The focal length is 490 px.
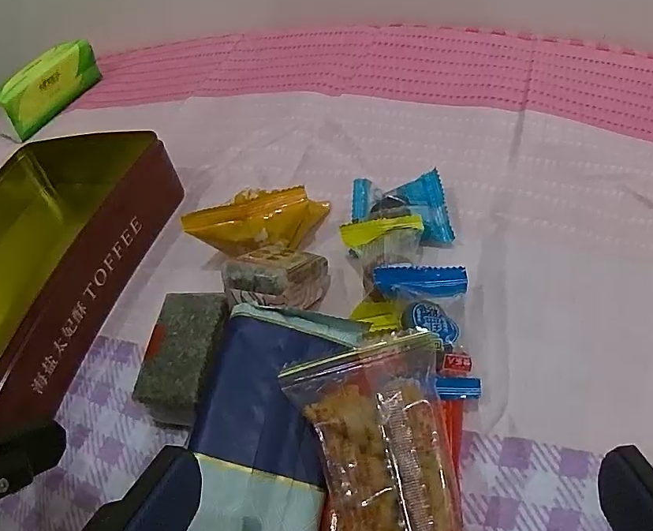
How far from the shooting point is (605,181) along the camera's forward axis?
0.866ft

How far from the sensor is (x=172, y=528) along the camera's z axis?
90mm

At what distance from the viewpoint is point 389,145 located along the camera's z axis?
1.056 ft

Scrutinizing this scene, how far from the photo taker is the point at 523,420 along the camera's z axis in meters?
0.18

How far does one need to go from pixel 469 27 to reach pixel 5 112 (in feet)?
1.68

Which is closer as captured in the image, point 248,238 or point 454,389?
point 454,389

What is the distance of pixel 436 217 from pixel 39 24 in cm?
72.0

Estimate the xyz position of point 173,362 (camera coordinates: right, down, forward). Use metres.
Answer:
(-0.070, 0.042, 0.210)

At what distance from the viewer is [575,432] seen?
0.570 ft

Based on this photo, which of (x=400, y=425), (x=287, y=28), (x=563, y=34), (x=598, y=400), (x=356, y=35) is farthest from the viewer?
(x=287, y=28)

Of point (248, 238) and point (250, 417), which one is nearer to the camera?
point (250, 417)

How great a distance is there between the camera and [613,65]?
35.5 centimetres

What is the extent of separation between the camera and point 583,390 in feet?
0.61

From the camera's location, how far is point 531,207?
0.26 meters

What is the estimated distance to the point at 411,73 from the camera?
389 millimetres

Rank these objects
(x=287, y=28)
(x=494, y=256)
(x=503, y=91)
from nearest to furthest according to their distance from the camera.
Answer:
1. (x=494, y=256)
2. (x=503, y=91)
3. (x=287, y=28)

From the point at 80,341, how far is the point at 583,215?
0.29 m

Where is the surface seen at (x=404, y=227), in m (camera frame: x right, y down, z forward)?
(0.040, -0.019, 0.245)

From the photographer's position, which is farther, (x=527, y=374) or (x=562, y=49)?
(x=562, y=49)

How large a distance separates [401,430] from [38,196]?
38.2 cm

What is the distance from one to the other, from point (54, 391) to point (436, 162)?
0.27 meters

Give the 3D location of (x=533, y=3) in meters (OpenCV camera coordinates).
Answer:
(0.183, -0.253, 0.382)

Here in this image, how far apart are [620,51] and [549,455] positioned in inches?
15.16
